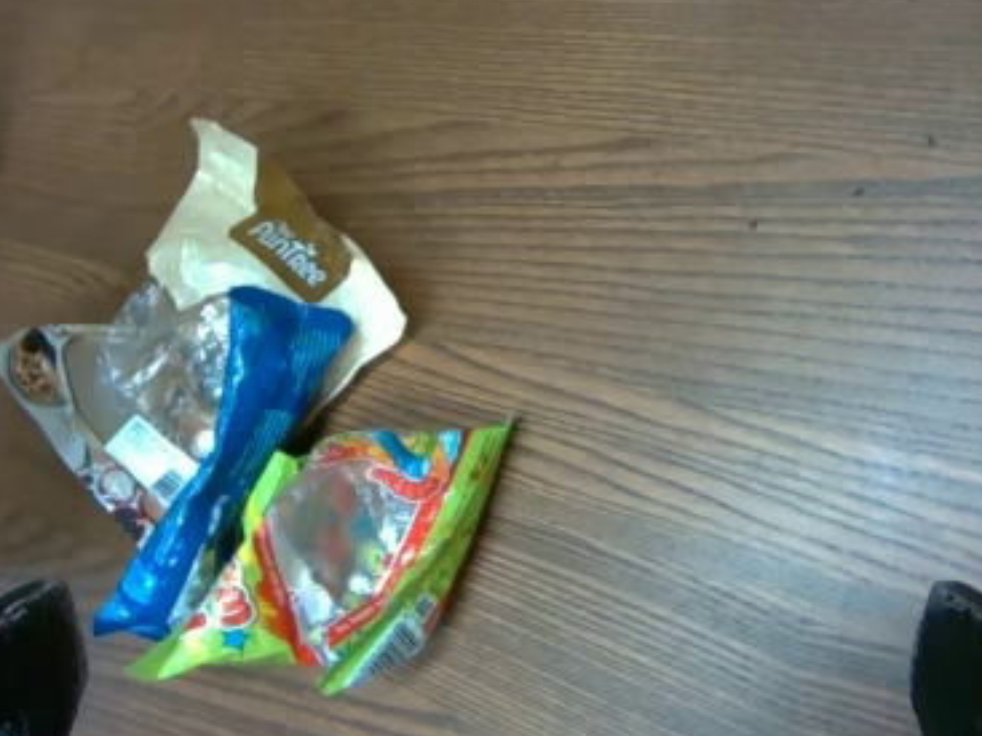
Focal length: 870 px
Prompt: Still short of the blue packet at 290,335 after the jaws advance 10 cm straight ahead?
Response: Yes.

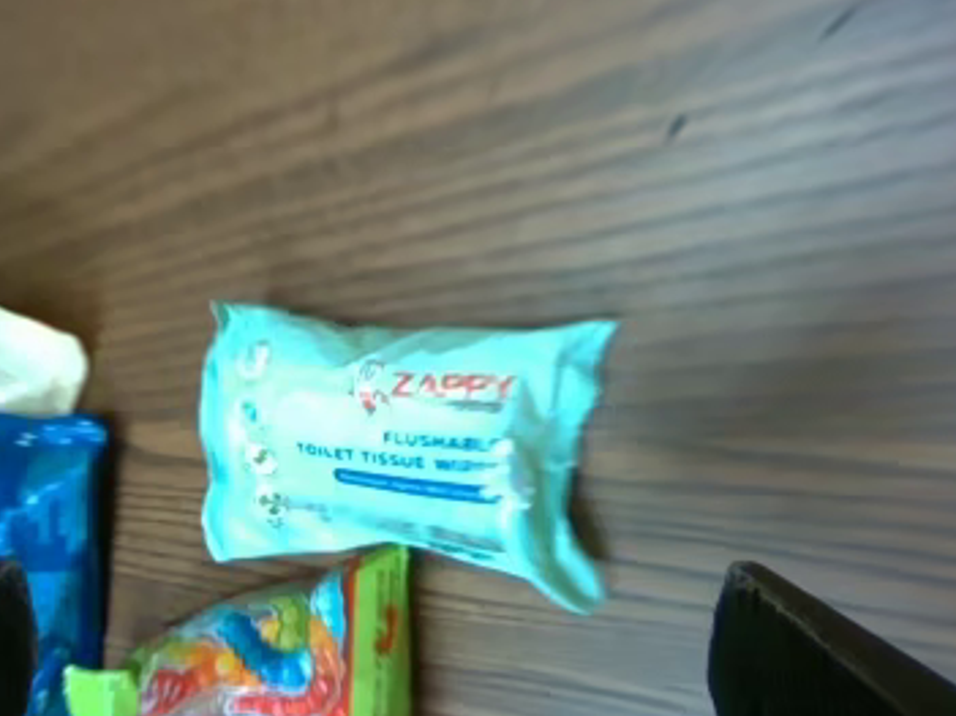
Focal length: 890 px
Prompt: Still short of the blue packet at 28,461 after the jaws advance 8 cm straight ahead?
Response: Yes.

